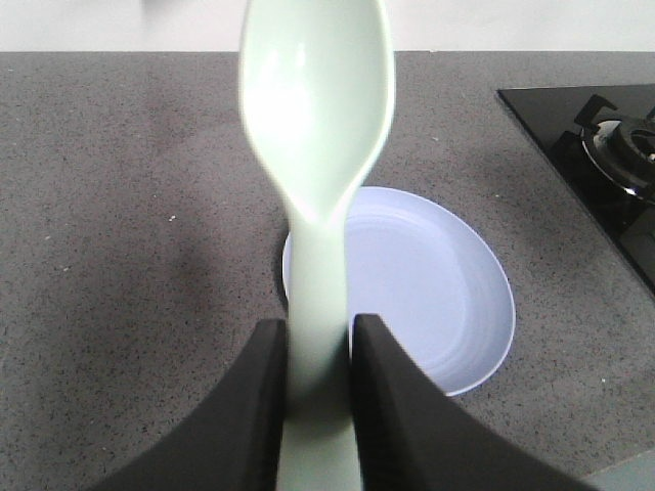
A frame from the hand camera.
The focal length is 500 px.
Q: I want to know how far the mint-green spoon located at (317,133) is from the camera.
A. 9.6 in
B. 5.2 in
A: B
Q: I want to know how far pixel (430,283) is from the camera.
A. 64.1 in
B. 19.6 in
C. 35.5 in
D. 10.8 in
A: B
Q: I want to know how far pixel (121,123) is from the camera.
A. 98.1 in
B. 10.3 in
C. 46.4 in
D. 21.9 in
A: D
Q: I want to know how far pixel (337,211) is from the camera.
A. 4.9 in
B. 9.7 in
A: A
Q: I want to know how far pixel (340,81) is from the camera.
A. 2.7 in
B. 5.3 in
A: B
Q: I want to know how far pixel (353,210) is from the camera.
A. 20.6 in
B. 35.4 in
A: A
